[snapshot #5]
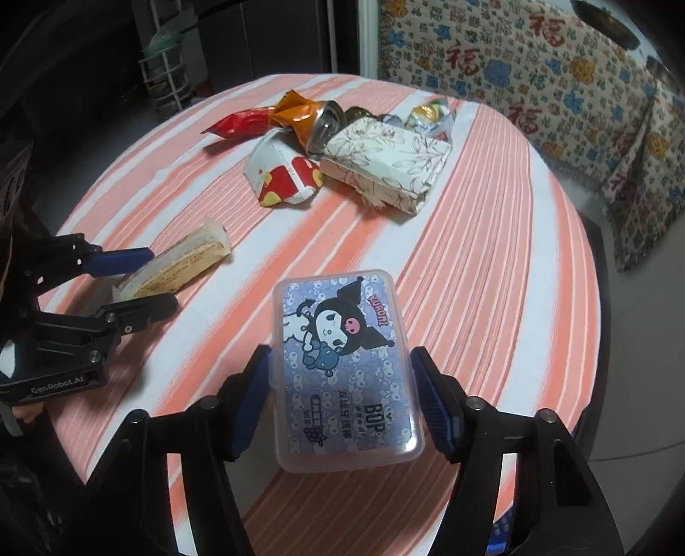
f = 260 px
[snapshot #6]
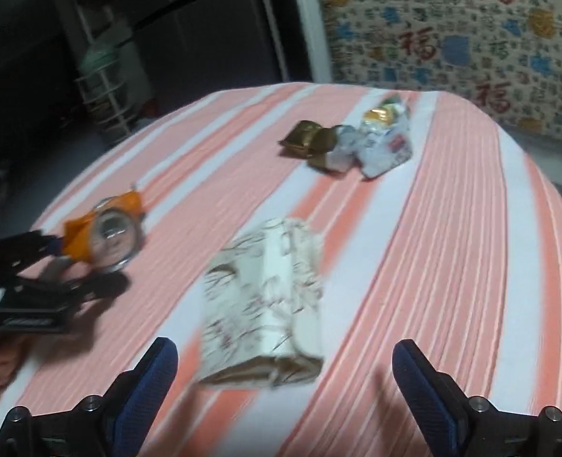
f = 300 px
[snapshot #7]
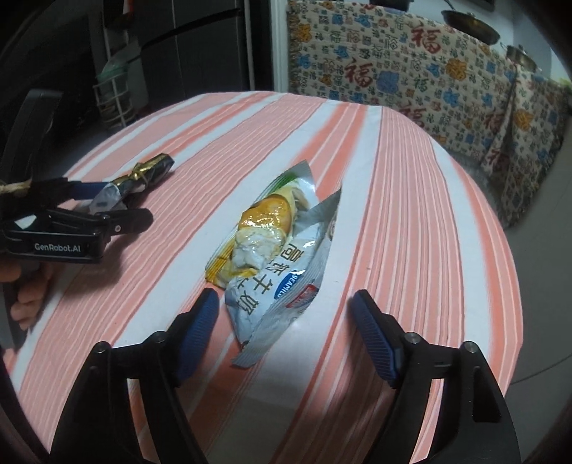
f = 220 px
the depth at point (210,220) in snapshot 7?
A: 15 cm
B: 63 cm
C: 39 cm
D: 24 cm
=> A: 15 cm
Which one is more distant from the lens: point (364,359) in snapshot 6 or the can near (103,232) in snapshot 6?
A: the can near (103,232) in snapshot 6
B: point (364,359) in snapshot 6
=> A: the can near (103,232) in snapshot 6
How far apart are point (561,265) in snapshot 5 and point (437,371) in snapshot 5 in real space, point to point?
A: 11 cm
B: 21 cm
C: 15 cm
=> C: 15 cm
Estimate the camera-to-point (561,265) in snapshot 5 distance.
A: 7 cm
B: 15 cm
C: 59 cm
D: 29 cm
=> B: 15 cm
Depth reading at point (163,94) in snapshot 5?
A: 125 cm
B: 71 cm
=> A: 125 cm
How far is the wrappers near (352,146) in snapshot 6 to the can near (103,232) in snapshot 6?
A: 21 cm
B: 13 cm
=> A: 21 cm
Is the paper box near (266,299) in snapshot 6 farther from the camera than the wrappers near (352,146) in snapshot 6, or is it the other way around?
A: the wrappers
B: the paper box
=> A: the wrappers
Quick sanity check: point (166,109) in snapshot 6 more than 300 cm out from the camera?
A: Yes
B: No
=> B: No
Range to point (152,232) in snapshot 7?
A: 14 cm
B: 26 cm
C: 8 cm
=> A: 14 cm
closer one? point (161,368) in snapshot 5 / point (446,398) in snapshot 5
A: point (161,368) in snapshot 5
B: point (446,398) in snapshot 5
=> B: point (446,398) in snapshot 5
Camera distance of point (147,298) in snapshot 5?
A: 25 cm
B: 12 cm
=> B: 12 cm
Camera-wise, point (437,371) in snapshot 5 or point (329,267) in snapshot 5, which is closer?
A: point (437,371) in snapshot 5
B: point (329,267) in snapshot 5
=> A: point (437,371) in snapshot 5
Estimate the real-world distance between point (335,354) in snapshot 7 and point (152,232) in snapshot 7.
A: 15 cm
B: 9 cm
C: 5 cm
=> A: 15 cm
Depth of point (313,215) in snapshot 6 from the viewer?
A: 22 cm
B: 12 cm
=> A: 22 cm
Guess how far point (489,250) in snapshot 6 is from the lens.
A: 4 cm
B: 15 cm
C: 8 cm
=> B: 15 cm
